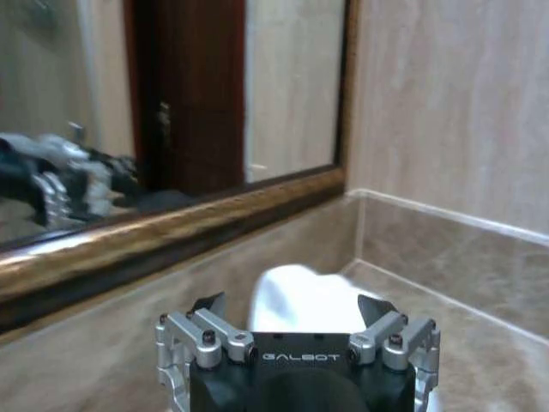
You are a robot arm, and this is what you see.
the surface at (x=233, y=197) camera depth = 29.8 cm
the surface at (x=272, y=38) depth (from camera) = 64.0 cm
depth reading for the surface at (x=489, y=330) = 43.3 cm
depth reading for the surface at (x=399, y=194) = 51.7 cm
distance from camera to the surface at (x=469, y=261) = 45.0 cm
